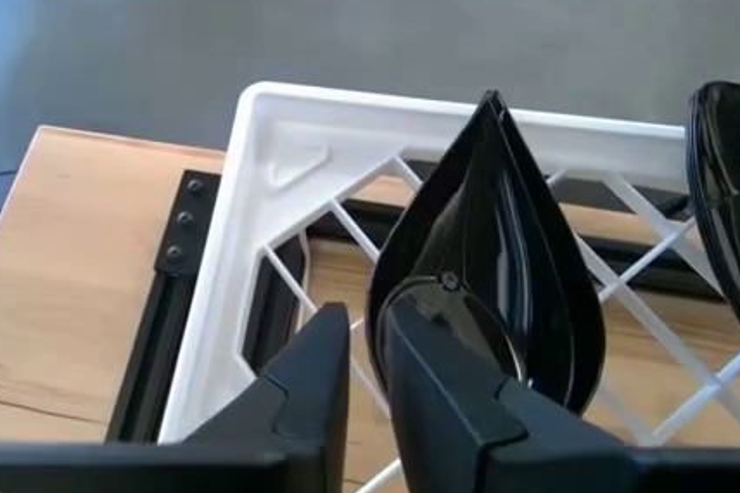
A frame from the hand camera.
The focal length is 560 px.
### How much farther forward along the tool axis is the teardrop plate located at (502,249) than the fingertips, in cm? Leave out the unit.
3

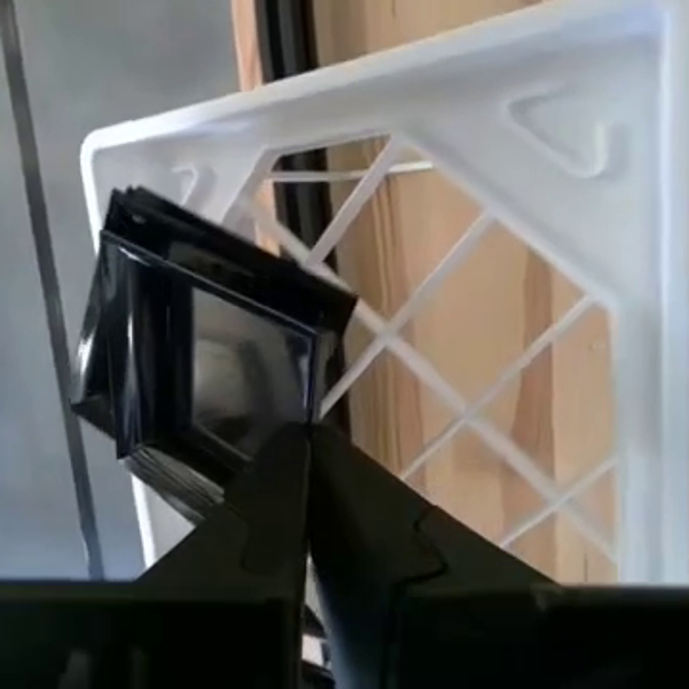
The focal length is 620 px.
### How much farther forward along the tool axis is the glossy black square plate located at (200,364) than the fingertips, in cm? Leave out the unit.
2

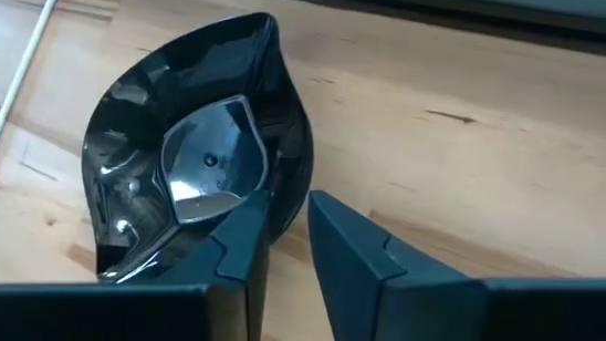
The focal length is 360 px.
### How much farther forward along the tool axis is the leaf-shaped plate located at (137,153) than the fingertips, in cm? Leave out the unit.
2

